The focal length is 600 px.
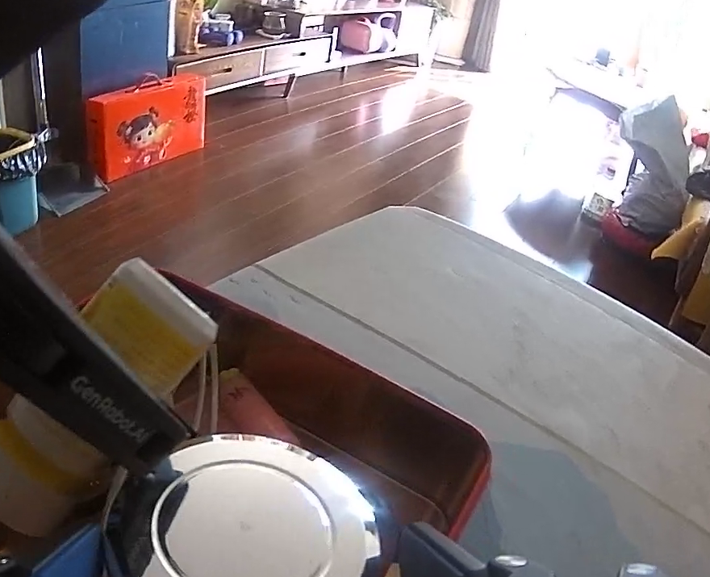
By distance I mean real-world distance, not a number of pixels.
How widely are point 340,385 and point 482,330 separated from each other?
167mm

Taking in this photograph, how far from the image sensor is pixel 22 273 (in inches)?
4.64

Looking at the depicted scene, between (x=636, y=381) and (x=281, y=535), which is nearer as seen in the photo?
(x=281, y=535)

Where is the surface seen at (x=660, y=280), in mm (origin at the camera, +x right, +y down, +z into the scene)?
(1261, -81, 2260)

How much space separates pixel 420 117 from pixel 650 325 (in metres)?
2.902

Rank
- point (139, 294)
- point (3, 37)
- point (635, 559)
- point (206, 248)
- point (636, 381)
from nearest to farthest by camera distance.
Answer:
point (3, 37)
point (139, 294)
point (635, 559)
point (636, 381)
point (206, 248)

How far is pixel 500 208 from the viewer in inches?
96.83

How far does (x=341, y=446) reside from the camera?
0.938 ft

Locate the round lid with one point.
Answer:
(259, 535)

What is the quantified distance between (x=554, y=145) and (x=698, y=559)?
311.4 cm

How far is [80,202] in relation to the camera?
1.828 metres

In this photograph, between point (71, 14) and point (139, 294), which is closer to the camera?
point (71, 14)

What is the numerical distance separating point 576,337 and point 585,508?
15.5 cm

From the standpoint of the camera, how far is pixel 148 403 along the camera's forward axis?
0.143m

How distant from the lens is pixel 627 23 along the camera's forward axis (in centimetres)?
384.8

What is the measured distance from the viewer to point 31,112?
1.828 metres

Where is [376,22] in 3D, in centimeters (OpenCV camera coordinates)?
(18.3, -164.4, 347.6)

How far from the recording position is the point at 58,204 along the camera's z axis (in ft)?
5.788
